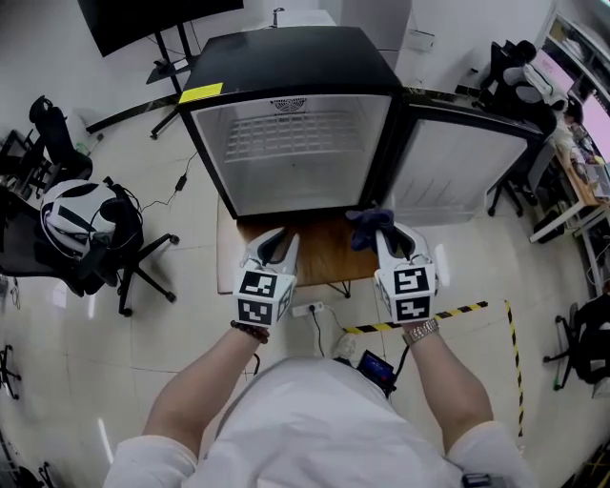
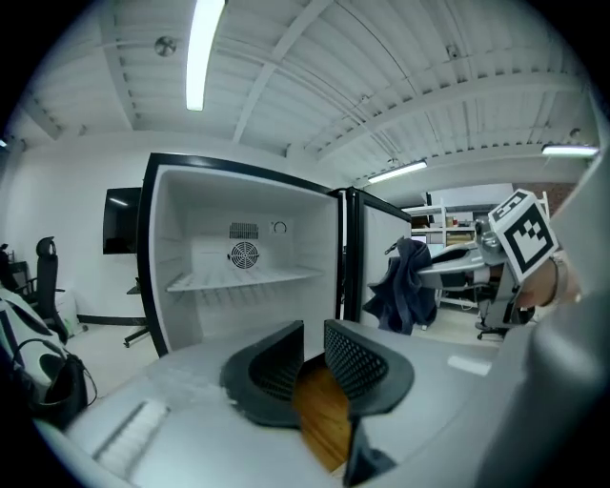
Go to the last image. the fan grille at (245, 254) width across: 8.1 cm
